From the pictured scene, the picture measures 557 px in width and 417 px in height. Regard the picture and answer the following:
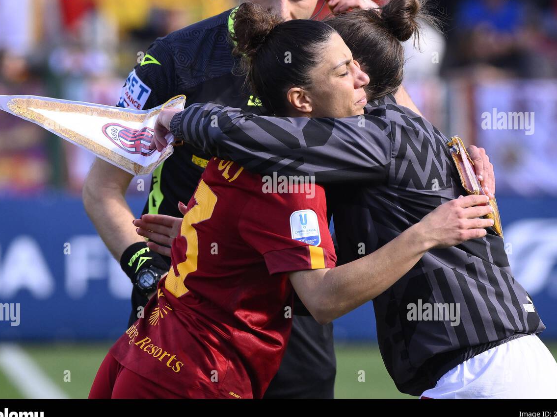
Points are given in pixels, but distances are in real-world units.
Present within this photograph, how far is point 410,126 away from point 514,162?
12322mm

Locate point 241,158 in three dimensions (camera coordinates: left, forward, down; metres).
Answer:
(0.12, 5.33, -0.16)

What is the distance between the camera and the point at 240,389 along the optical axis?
5.59 meters

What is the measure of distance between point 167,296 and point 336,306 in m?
0.89

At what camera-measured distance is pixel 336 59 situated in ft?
18.3

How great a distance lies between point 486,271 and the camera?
562 cm

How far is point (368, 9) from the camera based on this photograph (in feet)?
21.5

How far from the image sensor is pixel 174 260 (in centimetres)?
578

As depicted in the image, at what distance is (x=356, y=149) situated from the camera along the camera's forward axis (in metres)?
5.28

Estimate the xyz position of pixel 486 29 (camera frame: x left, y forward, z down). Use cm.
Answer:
(-267, 2184, -231)

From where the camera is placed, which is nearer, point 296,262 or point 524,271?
point 296,262

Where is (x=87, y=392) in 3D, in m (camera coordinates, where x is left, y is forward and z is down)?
(1.44, 12.81, 1.39)

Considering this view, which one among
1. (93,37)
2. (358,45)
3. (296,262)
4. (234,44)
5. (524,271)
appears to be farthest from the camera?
(93,37)

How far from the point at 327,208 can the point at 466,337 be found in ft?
2.27

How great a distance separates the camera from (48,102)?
21.2ft

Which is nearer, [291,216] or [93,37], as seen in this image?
[291,216]

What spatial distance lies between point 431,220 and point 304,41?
0.78m

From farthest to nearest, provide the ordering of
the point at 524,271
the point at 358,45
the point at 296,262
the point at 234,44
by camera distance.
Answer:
the point at 524,271 > the point at 234,44 > the point at 358,45 > the point at 296,262

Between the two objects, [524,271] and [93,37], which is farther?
[93,37]

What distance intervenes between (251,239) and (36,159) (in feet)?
38.8

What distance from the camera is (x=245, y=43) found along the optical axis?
584cm

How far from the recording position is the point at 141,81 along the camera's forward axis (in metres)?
7.19

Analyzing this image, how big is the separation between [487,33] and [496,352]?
16.6 meters
